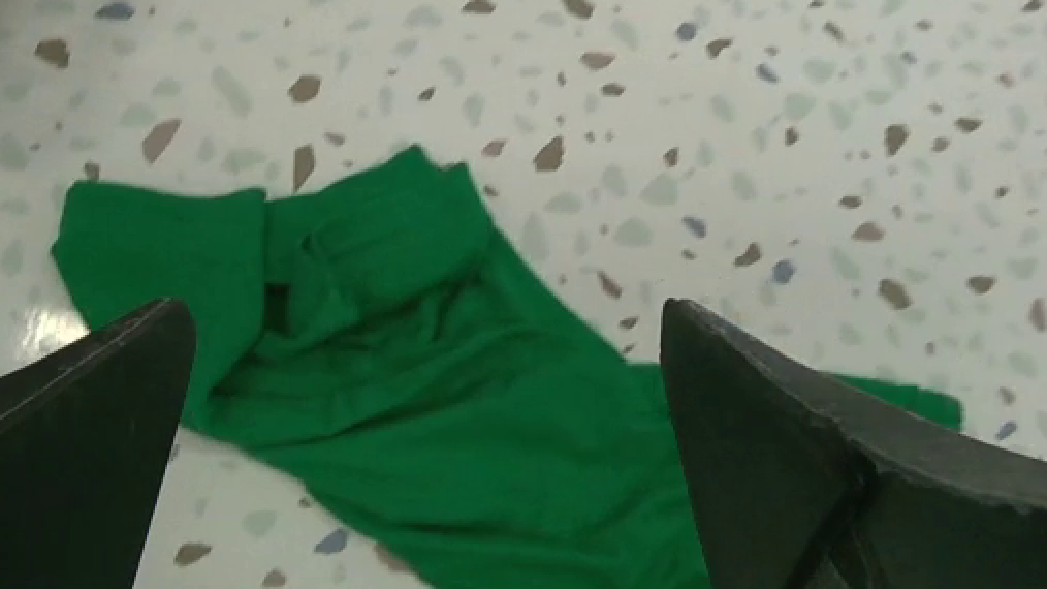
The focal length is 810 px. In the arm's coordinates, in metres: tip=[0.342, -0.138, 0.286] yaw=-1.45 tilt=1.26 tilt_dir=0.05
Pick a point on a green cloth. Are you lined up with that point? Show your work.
Green cloth: at (387, 356)
Where the gripper would land if lowered vertically: (337, 446)
Error right in the image ~ 0.021 m
Error up in the image ~ 0.041 m
Image right, in the arm's axes = (cos(yaw), sin(yaw)) = (cos(-1.45), sin(-1.45)) = (0.121, -0.993)
Image up, in the arm's axes = (-sin(yaw), cos(yaw)) = (0.993, 0.121)
Move = error right * image right + error up * image up = 0.021 * (0.121, -0.993) + 0.041 * (0.993, 0.121) = (0.043, -0.016) m
Goal = tip + move = (0.342, -0.138) + (0.043, -0.016) = (0.385, -0.154) m
Distance to move = sqrt(0.043**2 + (-0.016)**2) = 0.046 m
Lined up (within 0.02 m)? 0.046 >= 0.02, so no
